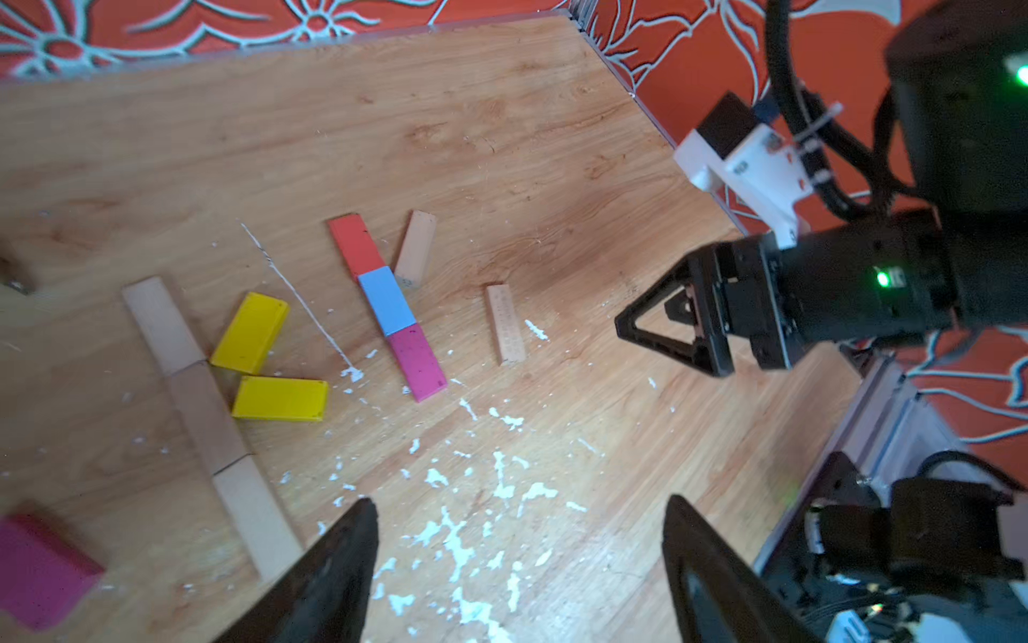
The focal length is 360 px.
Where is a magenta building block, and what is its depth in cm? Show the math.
Position in the image: (416, 363)
Opposite edges: (401, 330), (433, 394)
Size in pixels = sqrt((433 - 401)**2 + (394 - 330)**2) = 72 px
Physical size ~ 6.1 cm
Depth = focal length * physical size / size in pixels = 360 * 6.1 / 72 = 30.5 cm
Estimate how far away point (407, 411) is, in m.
0.31
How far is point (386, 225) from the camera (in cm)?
36.9
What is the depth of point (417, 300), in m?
0.35
